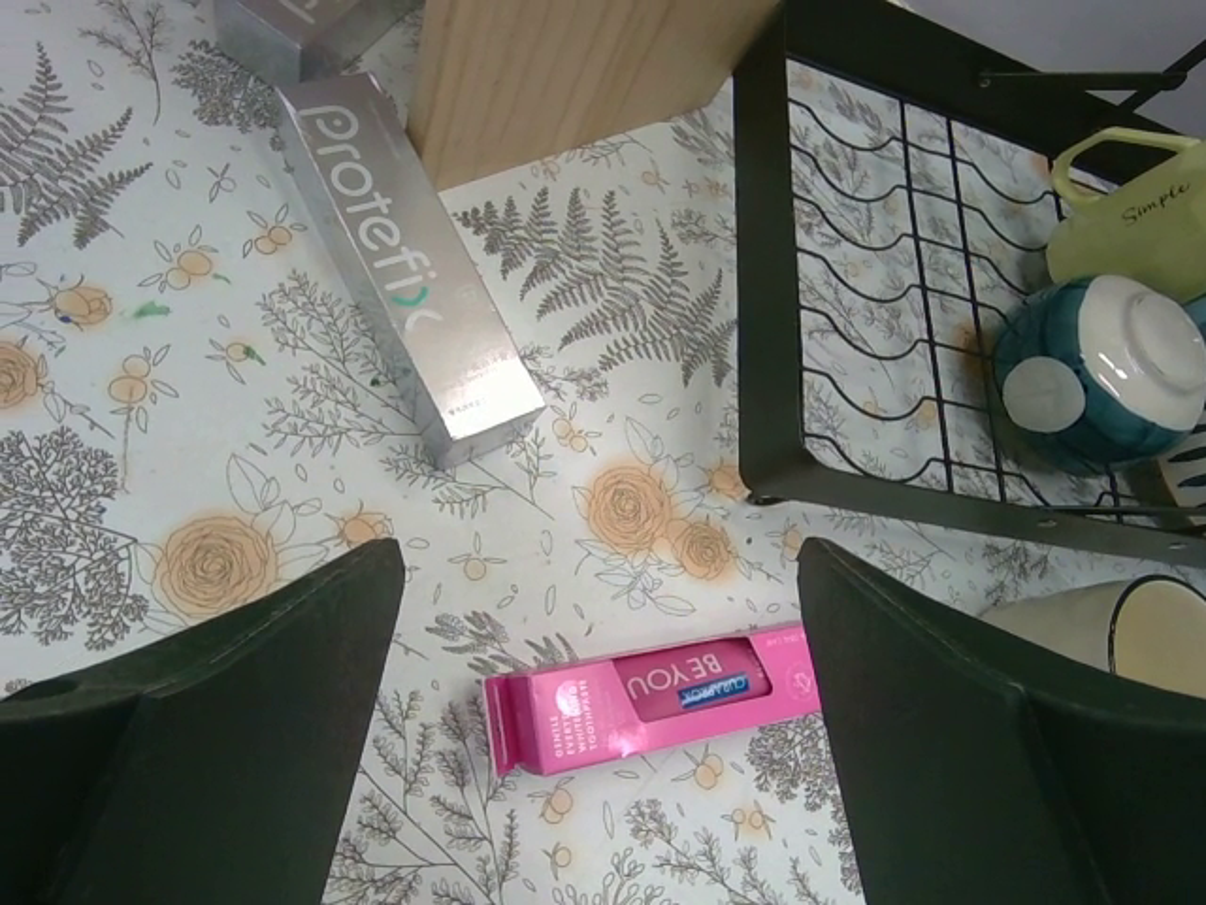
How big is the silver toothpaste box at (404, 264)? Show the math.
True size ≈ 17.1 cm
Edges: (313, 83), (497, 446)
Size in pixels = √((497 − 313)² + (446 − 83)²) = 407 px
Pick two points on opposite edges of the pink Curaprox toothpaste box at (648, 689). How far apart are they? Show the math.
True size ≈ 3.7 cm
Edges: (642, 652), (658, 747)
Size in pixels = √((658 − 642)² + (747 − 652)²) = 96 px
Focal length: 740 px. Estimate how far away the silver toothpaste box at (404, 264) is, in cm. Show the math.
Distance from the camera = focal length × true size ÷ size in pixels = 740 × 17.1 ÷ 407 = 31.1 cm
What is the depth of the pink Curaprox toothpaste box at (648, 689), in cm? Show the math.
Distance from the camera = focal length × true size ÷ size in pixels = 740 × 3.7 ÷ 96 = 28.5 cm
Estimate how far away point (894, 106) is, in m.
0.47
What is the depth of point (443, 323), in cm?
29.6
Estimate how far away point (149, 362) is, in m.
0.29
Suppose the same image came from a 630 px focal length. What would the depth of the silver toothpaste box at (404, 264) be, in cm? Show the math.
Distance from the camera = focal length × true size ÷ size in pixels = 630 × 17.1 ÷ 407 = 26.5 cm
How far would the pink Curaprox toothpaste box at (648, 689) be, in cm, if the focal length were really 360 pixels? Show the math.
Distance from the camera = focal length × true size ÷ size in pixels = 360 × 3.7 ÷ 96 = 13.9 cm
